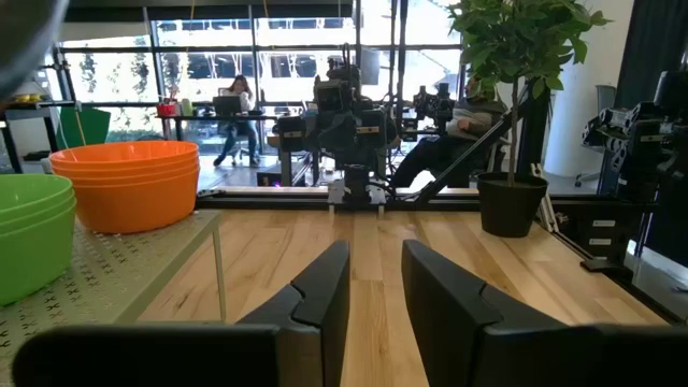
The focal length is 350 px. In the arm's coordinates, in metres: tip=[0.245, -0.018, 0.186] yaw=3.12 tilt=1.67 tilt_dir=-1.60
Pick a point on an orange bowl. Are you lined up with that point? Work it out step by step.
Orange bowl: pixel (127, 209)
Going straight down, the gripper lands: below the picture
Offset right in the picture ≈ -0.193 m
Offset up in the picture ≈ 0.174 m
Picture right, in the arm's axes = (cos(yaw), sin(yaw)) = (cos(3.12), sin(3.12)) = (-1.000, 0.022)
Picture up, in the arm's axes = (-sin(yaw), cos(yaw)) = (-0.022, -1.000)
Move = offset right × picture right + offset up × picture up = -0.193 × (-1.000, 0.022) + 0.174 × (-0.022, -1.000) = (0.189, -0.178) m
Target = tip + move = (0.245, -0.018) + (0.189, -0.178) = (0.434, -0.196) m
Distance to move = √(0.189² + (-0.178)²) = 0.260 m
Lined up (within 0.02 m)? 0.260 ≥ 0.02, so no
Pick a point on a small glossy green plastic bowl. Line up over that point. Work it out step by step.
Small glossy green plastic bowl: pixel (23, 221)
Going straight down, the gripper lands: below the picture
Offset right in the picture ≈ -0.192 m
Offset up in the picture ≈ 0.083 m
Picture right, in the arm's axes = (cos(yaw), sin(yaw)) = (cos(3.12), sin(3.12)) = (-1.000, 0.022)
Picture up, in the arm's axes = (-sin(yaw), cos(yaw)) = (-0.022, -1.000)
Move = offset right × picture right + offset up × picture up = -0.192 × (-1.000, 0.022) + 0.083 × (-0.022, -1.000) = (0.190, -0.087) m
Target = tip + move = (0.245, -0.018) + (0.190, -0.087) = (0.435, -0.105) m
Distance to move = √(0.190² + (-0.087)²) = 0.209 m
Already lined up (within 0.02 m)? 0.209 ≥ 0.02, so no
